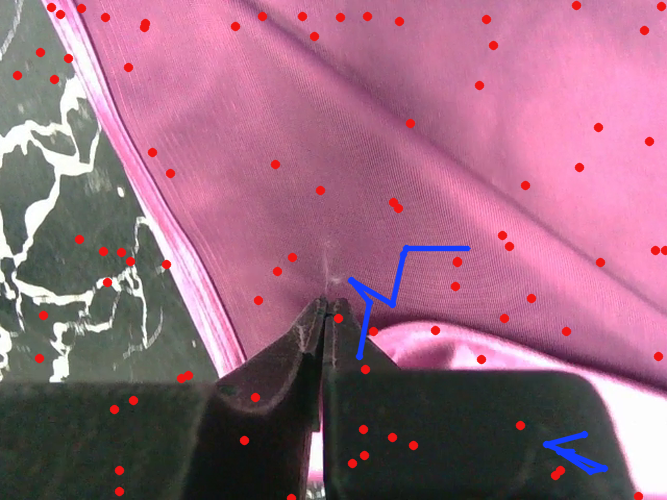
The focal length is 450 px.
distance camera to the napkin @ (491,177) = 129 mm
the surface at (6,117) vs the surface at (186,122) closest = the surface at (186,122)
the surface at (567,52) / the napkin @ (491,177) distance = 36 mm
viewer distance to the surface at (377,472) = 29 mm
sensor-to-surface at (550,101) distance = 116 mm
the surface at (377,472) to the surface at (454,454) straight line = 5 mm
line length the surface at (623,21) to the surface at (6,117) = 200 mm
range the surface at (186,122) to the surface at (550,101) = 108 mm
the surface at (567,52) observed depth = 111 mm
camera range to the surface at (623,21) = 105 mm
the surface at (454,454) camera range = 29 mm
